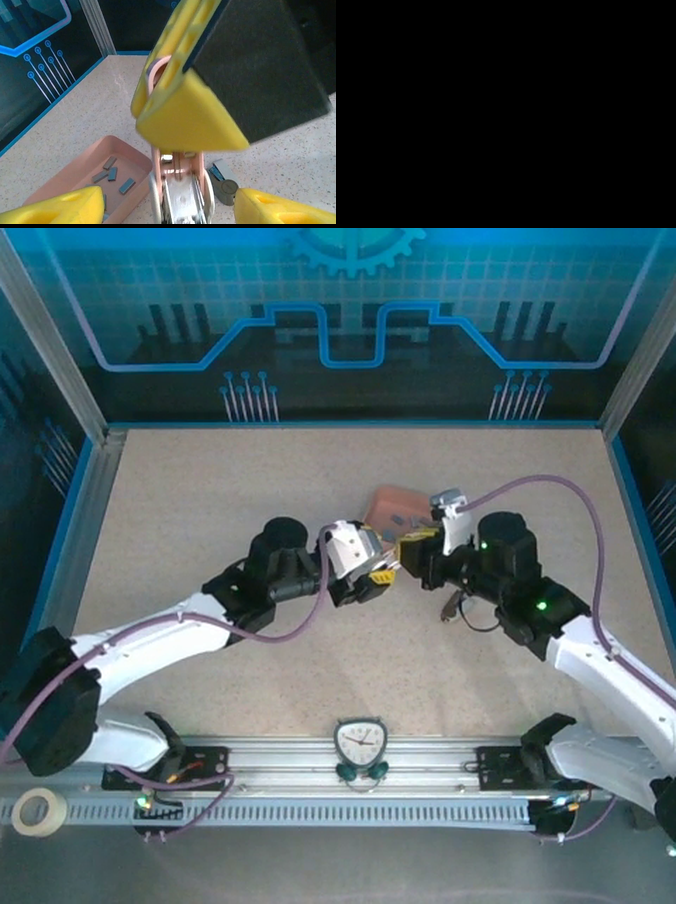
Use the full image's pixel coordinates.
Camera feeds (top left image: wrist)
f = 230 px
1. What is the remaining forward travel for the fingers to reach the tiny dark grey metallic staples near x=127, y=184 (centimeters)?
Approximately 20.8 centimeters.
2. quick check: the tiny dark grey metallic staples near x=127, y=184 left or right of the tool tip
Going by the photo, left.
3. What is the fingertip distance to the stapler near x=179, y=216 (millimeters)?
10 millimeters.
